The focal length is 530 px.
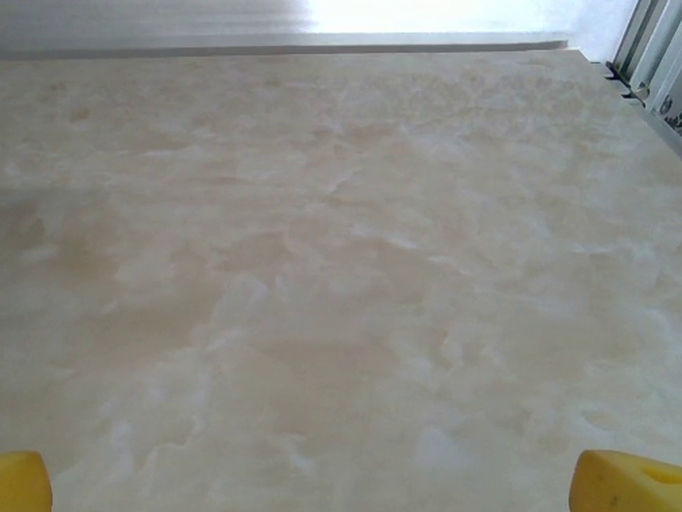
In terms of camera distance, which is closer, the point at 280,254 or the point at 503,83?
the point at 280,254

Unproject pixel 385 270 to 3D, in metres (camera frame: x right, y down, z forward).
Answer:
(0.021, 0.007, 0.251)

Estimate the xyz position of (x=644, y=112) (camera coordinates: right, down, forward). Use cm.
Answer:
(22.6, -10.6, 41.1)

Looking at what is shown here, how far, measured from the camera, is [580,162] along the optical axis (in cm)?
32.4

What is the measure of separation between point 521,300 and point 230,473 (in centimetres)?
14.6

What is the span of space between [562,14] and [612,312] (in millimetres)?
302

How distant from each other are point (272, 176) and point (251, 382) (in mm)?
135

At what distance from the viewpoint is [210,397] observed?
0.198 meters

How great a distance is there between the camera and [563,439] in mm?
194

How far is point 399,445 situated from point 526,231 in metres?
0.140

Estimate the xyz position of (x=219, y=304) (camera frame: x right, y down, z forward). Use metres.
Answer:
(-0.054, 0.021, 0.231)

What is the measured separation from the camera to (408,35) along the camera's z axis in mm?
438

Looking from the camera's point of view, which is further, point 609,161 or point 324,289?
point 609,161

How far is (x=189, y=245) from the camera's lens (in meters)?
0.257

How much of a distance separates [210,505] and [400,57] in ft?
1.156

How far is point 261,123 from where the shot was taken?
1.113 feet

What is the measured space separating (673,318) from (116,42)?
41.7 centimetres

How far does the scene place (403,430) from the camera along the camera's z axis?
19.3cm

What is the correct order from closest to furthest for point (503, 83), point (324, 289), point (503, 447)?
1. point (503, 447)
2. point (324, 289)
3. point (503, 83)

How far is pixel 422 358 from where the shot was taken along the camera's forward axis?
21.6 centimetres

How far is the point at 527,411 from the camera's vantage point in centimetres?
20.2

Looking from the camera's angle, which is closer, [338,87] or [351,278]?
[351,278]

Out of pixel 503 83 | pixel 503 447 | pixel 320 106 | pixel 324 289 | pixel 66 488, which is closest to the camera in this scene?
pixel 66 488
